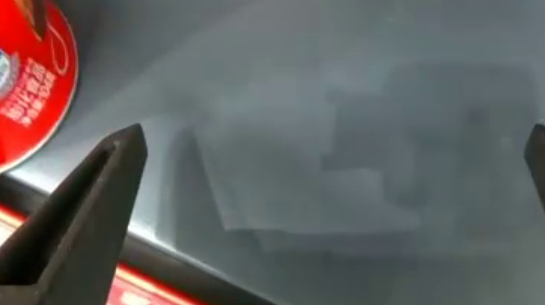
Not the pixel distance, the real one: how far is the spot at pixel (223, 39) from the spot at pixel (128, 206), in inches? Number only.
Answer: 2.9
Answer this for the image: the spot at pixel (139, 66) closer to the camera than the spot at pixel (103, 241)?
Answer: No
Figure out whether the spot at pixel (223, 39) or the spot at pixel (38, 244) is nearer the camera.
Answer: spot at pixel (38, 244)
